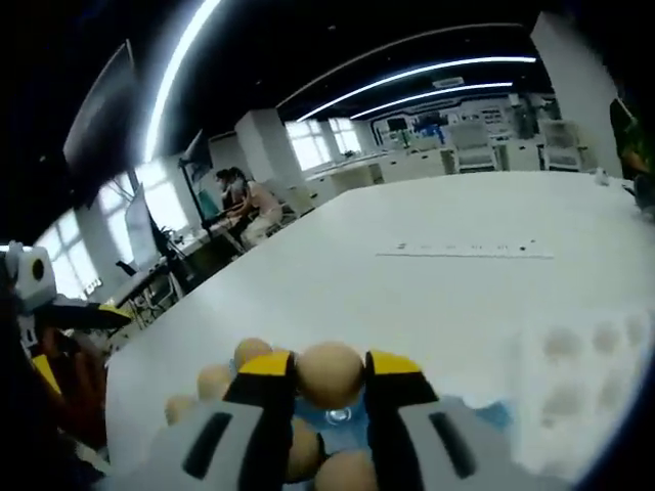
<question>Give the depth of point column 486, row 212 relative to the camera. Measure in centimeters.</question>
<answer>About 34.3 cm.</answer>
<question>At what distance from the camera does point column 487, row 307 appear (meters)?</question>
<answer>About 0.169 m.</answer>
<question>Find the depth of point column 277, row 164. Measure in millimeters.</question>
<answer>About 3911 mm.</answer>
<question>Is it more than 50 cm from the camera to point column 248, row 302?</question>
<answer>No.</answer>
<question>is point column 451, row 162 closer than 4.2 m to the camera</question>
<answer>Yes.</answer>
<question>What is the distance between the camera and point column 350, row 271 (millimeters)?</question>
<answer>About 333 mm.</answer>
